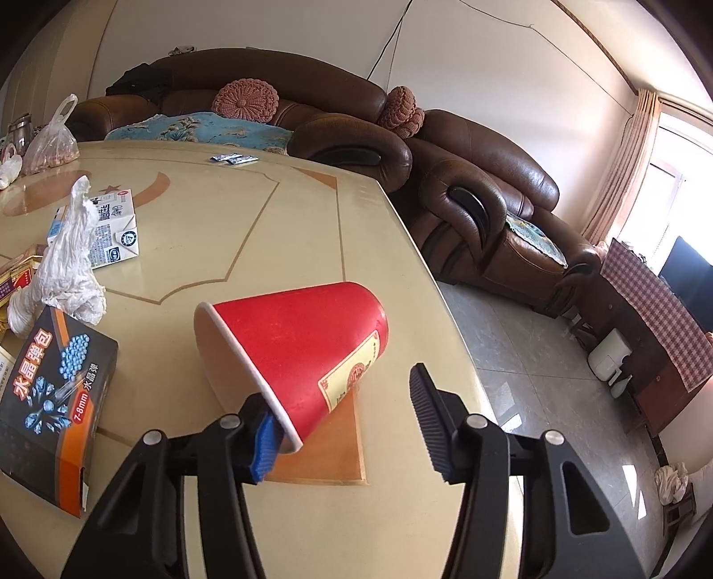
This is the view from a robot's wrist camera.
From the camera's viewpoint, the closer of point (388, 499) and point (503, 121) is point (388, 499).
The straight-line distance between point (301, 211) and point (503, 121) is 2099 millimeters.
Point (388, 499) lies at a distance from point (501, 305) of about 1562 millimeters.
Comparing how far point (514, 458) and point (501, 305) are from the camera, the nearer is point (514, 458).
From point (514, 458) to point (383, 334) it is 96 millimeters.
